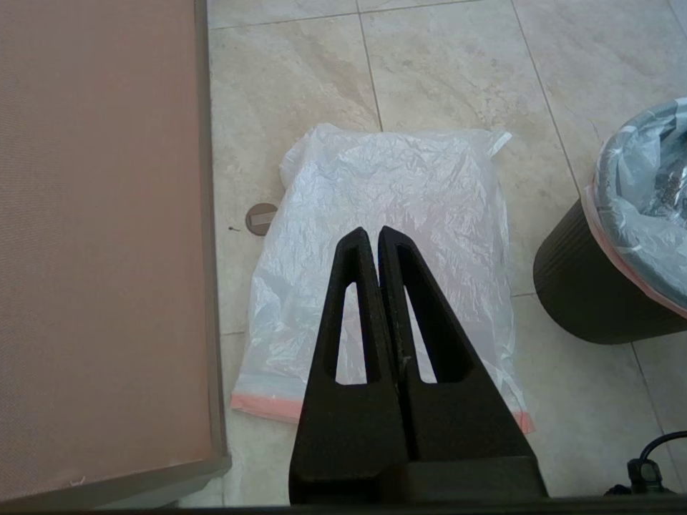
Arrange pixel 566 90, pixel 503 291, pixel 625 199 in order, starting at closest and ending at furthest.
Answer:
pixel 625 199
pixel 503 291
pixel 566 90

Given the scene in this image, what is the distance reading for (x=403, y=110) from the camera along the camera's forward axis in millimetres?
842

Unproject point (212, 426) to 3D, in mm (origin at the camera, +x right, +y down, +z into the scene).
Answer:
(-161, 208, 566)

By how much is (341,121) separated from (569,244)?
0.439m

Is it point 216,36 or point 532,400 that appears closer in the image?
point 532,400

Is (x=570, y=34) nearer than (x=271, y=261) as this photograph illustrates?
No

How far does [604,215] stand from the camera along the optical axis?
44.6 cm

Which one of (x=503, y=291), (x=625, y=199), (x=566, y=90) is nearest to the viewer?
(x=625, y=199)

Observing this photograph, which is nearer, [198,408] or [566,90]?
[198,408]

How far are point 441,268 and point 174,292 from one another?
339 millimetres

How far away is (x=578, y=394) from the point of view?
26.29 inches

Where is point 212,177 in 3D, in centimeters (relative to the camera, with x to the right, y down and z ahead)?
(-21.6, -13.3, 76.8)

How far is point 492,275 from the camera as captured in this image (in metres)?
0.624

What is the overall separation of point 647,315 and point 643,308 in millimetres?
15

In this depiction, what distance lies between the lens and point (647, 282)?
1.411ft

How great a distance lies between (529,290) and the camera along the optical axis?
720 mm

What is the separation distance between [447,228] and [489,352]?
17.4cm

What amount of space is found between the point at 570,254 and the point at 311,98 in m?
0.517

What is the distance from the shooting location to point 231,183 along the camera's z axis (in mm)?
768

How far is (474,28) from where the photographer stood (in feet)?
3.000

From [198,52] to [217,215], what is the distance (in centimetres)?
29.8

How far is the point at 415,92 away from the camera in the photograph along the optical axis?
855 millimetres

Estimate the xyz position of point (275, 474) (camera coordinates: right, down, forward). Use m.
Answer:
(-0.091, 0.291, 0.618)
